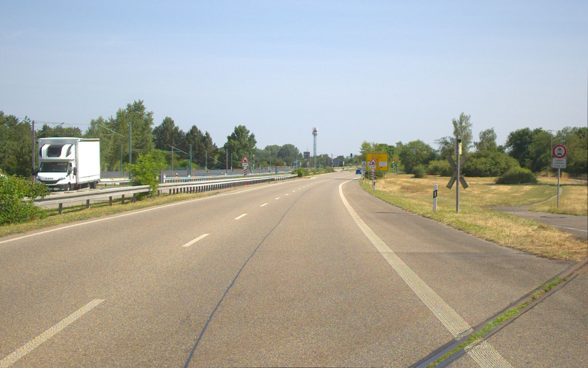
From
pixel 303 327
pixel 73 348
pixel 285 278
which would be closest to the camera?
pixel 73 348

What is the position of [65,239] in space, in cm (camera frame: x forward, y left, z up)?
(1940, 420, -110)

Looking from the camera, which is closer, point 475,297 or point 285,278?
point 475,297

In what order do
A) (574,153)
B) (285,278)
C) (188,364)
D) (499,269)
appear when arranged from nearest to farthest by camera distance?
(188,364)
(285,278)
(499,269)
(574,153)

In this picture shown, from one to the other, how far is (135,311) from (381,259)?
20.9 feet

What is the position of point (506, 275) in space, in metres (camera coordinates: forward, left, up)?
(13.72, -2.80, -1.24)

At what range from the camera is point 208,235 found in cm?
2074

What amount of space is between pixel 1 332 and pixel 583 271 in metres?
8.41

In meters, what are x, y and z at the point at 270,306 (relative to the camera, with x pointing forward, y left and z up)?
(10.59, 0.22, -1.27)

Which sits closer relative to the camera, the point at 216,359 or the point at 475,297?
the point at 216,359

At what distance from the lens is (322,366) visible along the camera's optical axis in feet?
24.7

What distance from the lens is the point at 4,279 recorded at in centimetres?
1293

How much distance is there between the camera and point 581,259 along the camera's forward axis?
16.2 meters

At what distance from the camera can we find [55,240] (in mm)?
19052

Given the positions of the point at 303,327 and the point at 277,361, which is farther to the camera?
the point at 303,327

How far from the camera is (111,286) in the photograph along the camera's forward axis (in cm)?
1225

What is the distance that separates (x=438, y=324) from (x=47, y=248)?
949cm

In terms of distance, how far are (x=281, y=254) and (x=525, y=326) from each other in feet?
24.2

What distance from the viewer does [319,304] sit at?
424 inches

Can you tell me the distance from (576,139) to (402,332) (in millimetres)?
37492

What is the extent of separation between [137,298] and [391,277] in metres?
3.67

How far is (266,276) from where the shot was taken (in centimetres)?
1351

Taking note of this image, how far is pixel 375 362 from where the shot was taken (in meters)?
7.91
